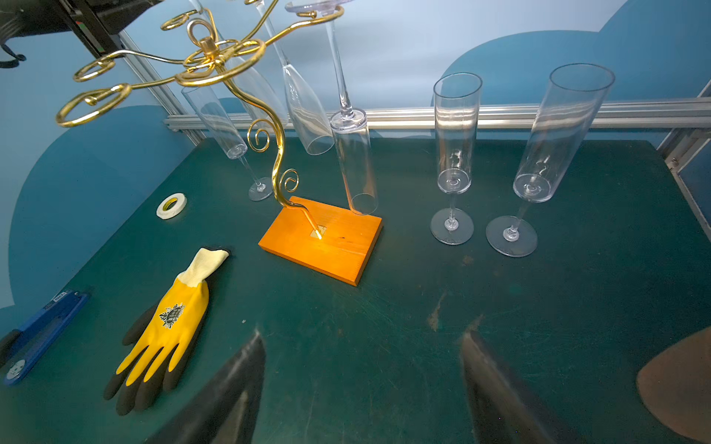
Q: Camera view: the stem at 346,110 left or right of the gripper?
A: Left
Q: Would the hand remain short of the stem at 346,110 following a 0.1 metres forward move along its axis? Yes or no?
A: Yes
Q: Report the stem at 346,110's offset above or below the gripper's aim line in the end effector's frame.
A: 0.053 metres up
